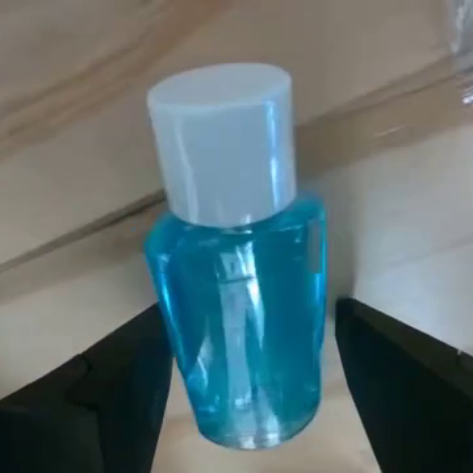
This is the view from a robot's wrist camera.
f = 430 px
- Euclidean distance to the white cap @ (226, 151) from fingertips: 0.054 metres
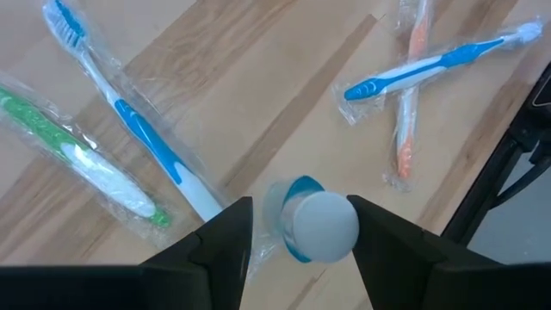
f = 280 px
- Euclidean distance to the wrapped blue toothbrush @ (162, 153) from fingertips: 0.094 metres
